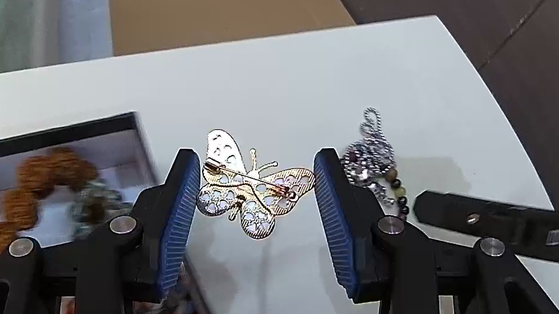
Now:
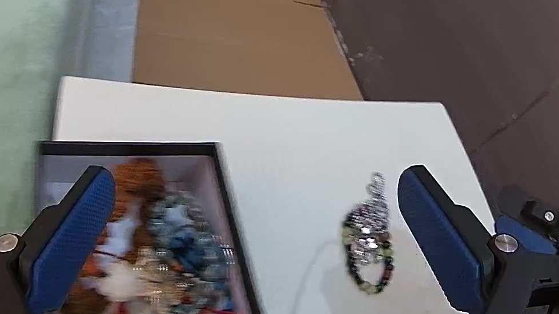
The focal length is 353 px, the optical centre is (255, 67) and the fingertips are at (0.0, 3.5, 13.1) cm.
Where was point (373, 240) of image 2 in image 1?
[375, 185]
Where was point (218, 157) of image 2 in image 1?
[138, 127]
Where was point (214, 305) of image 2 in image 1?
[174, 311]
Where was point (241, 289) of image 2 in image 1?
[196, 293]
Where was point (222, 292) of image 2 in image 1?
[181, 294]
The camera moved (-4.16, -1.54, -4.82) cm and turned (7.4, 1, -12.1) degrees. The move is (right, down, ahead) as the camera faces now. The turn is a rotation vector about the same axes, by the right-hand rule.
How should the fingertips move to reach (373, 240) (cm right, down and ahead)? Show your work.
In image 1: (375, 185)
Lens distortion: too large to triangulate
Depth: about 25.9 cm
Right of the camera: about 10.0 cm
Down from the camera: about 14.6 cm
Offset = (right, down, depth) - fingertips = (10.0, 14.6, 25.9) - (0.0, 3.5, 13.1) = (10.0, 11.1, 12.8) cm
Between the fingers? no
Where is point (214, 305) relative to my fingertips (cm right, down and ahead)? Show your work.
In image 1: (174, 311)
Lens distortion: too large to triangulate
Depth: about 16.2 cm
Right of the camera: about -2.3 cm
Down from the camera: about 13.2 cm
Offset = (right, down, depth) - fingertips = (-2.3, 13.2, 16.2) - (0.0, 3.5, 13.1) = (-2.3, 9.7, 3.1) cm
Between the fingers? no
